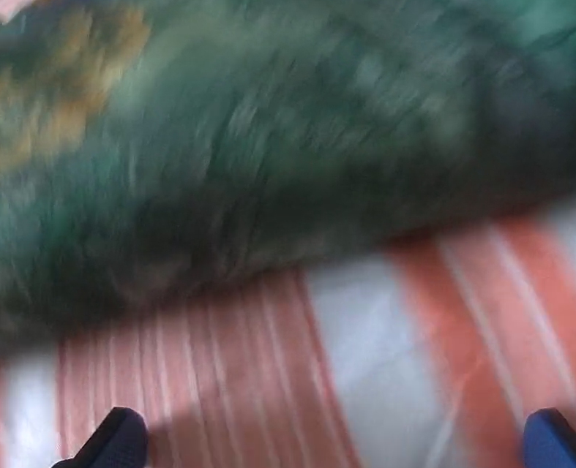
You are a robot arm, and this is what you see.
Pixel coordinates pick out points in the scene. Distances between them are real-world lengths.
* **point column 438, row 91 → point column 315, row 148 length:** 0.035 m
* **range to point column 75, row 208:** 0.104 m
* **point column 118, row 213 depth estimate:** 0.105 m
* **point column 63, row 131 distance to camera:** 0.108 m
